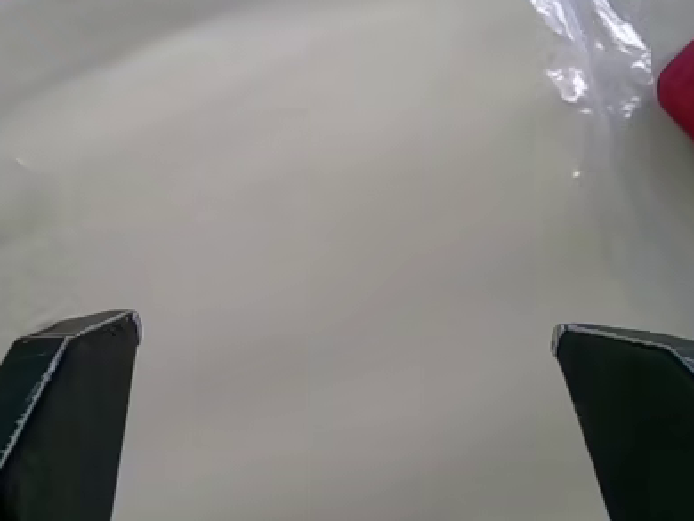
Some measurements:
Camera-to-pixel x=4, y=8 range?
Options: 27.4 centimeters | 9.1 centimeters | 15.8 centimeters
Answer: 27.4 centimeters
Please tell me whether pixel x=248, y=203 or pixel x=680, y=438 is farther from the camera.
Options: pixel x=680, y=438 | pixel x=248, y=203
Answer: pixel x=248, y=203
How much further from the camera does pixel x=506, y=137 appear to be than pixel x=614, y=464?
Options: 7.3 centimeters | 11.2 centimeters
Answer: 11.2 centimeters
Not the pixel distance, the real one: how far is pixel x=4, y=8 from pixel x=614, y=464?
Options: 14.0 centimeters | 7.0 centimeters | 28.0 centimeters
Answer: 28.0 centimeters
